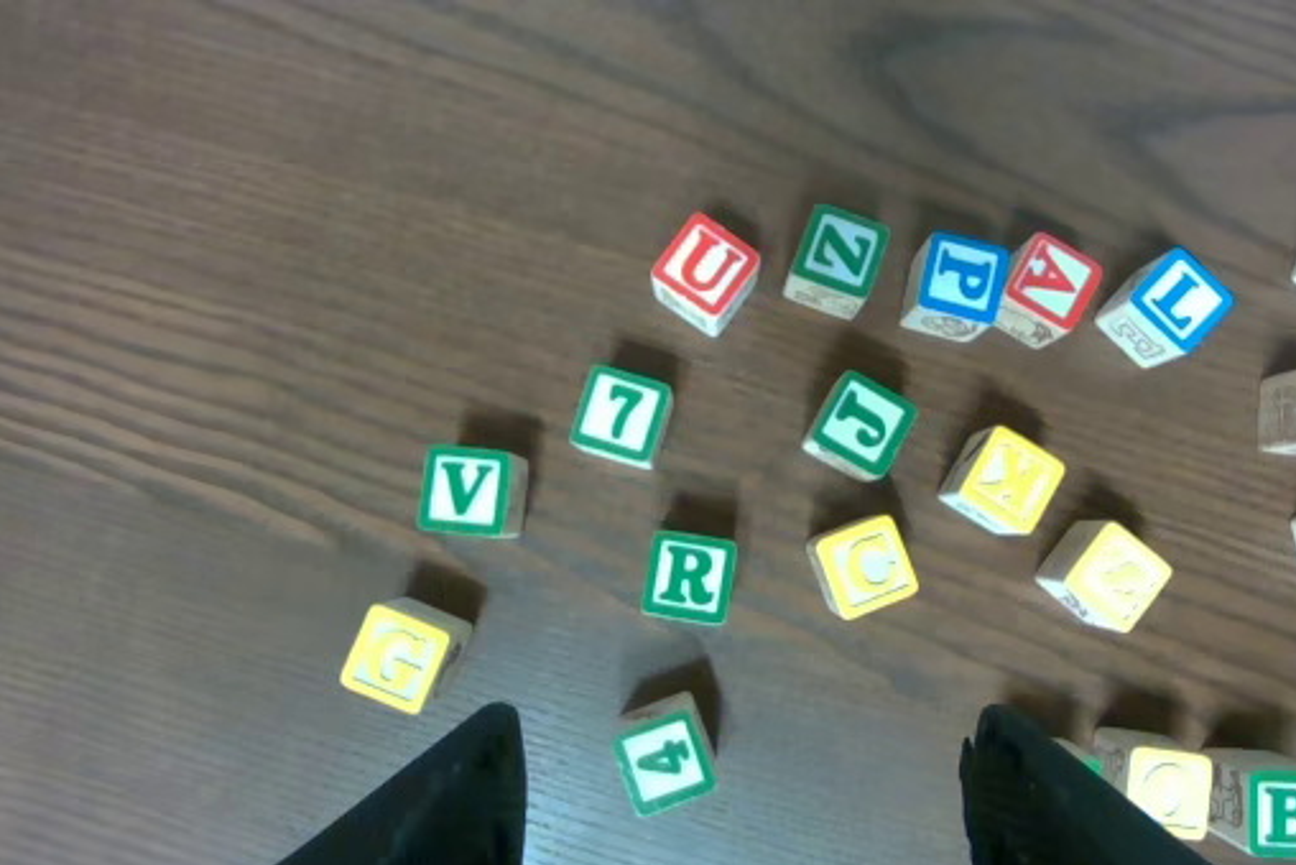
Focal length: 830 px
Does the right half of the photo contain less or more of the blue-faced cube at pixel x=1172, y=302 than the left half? More
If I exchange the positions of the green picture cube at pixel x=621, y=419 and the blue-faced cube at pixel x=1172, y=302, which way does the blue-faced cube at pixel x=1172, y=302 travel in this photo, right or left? Left
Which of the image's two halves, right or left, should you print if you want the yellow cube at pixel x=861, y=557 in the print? Right
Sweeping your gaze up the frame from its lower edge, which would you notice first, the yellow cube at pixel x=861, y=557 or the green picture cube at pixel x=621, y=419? The yellow cube
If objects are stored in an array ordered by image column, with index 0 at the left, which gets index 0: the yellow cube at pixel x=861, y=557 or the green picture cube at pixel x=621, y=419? The green picture cube
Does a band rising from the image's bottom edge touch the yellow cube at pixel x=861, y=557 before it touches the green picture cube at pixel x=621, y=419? Yes
